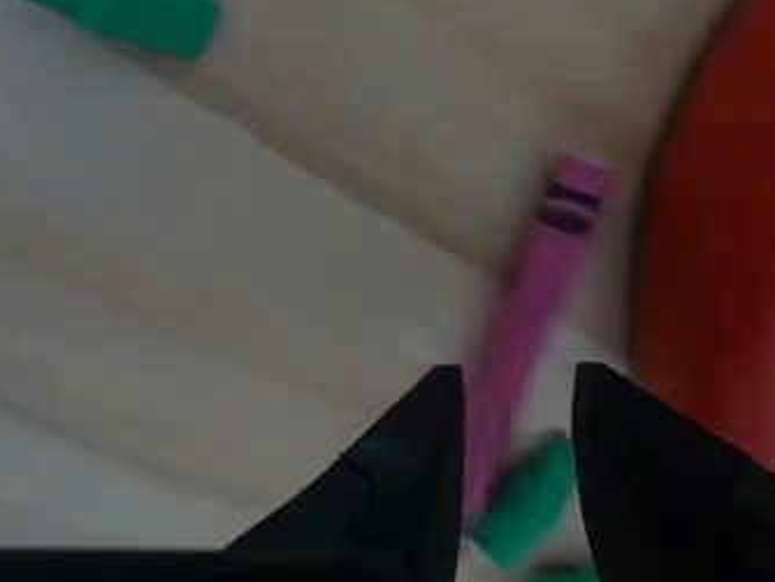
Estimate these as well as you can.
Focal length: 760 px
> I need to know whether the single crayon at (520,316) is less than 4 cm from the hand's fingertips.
Yes
